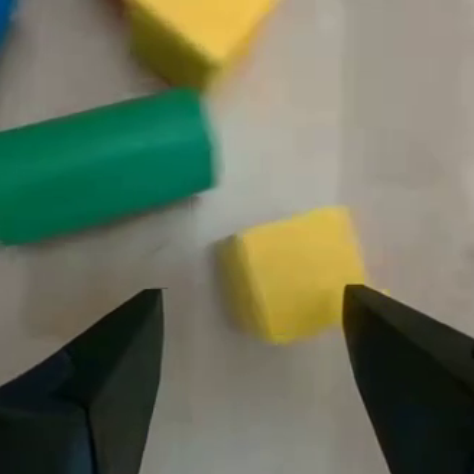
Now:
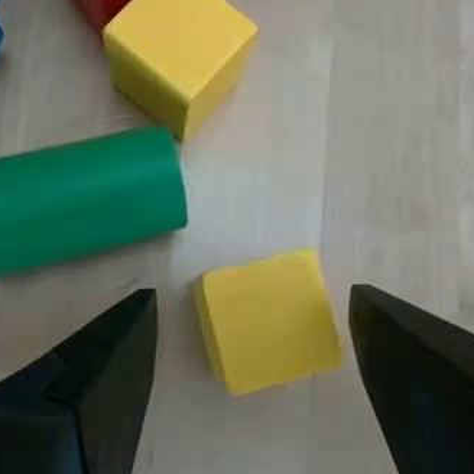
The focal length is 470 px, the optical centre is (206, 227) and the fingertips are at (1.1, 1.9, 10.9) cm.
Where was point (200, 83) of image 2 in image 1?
[227, 43]
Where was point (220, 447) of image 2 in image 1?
[250, 395]
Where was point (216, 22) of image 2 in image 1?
out of view
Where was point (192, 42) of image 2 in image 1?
[217, 3]
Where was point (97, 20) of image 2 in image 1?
out of view
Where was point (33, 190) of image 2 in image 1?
[69, 155]
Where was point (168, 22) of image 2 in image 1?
out of view
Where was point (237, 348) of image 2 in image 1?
[266, 304]
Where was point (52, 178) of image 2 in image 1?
[86, 143]
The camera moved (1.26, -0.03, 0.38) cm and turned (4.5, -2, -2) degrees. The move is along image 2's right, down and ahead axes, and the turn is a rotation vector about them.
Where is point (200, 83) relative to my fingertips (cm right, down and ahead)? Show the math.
In image 1: (227, 43)
Lens distortion: small
With the camera's turn undone = (227, 43) rotated by (-4.5, 2, 2) degrees = (248, 85)
Shift in x = 248 - 200 = 48 px
Pixels from centre = 248 - 206 = 42 px
Depth = (focal length * move right - pixels from centre * move ahead) / shift = (470 * 1.26 - 42 * 0.38) / 48 = (592.2 - 15.96) / 48 = 576.24 / 48 = 12.0 cm
Right of the camera = (x - centre x) * depth / focal length = (200 - 206) * 12.0 / 470 = -0.2 cm
Down from the camera = (y - centre y) * depth / focal length = (83 - 227) * 12.0 / 470 = -3.7 cm
Offset = (right, down, depth) - fingertips = (-0.2, -3.7, 12.0) - (1.1, 1.9, 10.9) = (-1.3, -5.6, 1.1) cm
Would the fingertips close on that exact spot? no
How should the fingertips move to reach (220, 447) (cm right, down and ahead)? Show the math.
In image 1: (250, 395)
Lens distortion: small
With the camera's turn undone = (250, 395) rotated by (-4.5, 2, 2) degrees = (262, 440)
Shift in x = 262 - 220 = 42 px
Pixels from centre = 262 - 206 = 56 px
Depth = (focal length * move right - pixels from centre * move ahead) / shift = (470 * 1.26 - 56 * 0.38) / 42 = (592.2 - 21.28) / 42 = 570.92 / 42 = 13.6 cm
Right of the camera = (x - centre x) * depth / focal length = (220 - 206) * 13.6 / 470 = 0.4 cm
Down from the camera = (y - centre y) * depth / focal length = (447 - 227) * 13.6 / 470 = 6.4 cm
Offset = (right, down, depth) - fingertips = (0.4, 6.4, 13.6) - (1.1, 1.9, 10.9) = (-0.7, 4.5, 2.7) cm
Would the fingertips close on that exact spot? no
